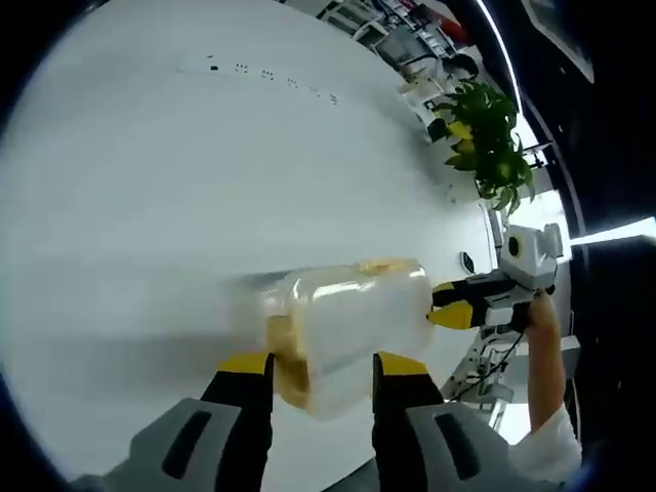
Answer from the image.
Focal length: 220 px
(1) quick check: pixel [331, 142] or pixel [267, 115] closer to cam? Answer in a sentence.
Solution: Checking pixel [331, 142] against pixel [267, 115], the one with less depth is pixel [267, 115].
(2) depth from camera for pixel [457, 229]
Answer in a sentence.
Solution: From the lens, pixel [457, 229] is about 57.1 cm away.
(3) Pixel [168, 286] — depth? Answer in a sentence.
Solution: Measured from the camera, pixel [168, 286] is 13.7 cm away.
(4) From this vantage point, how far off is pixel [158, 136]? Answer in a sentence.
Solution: Measured from the camera, pixel [158, 136] is 13.9 cm away.
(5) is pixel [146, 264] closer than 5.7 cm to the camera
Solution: no
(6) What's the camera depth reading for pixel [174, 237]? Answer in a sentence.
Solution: Pixel [174, 237] lies at roughly 14.6 cm from the camera.
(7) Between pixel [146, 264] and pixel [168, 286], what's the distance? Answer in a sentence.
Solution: The distance separating pixel [146, 264] and pixel [168, 286] is roughly 2.6 cm.
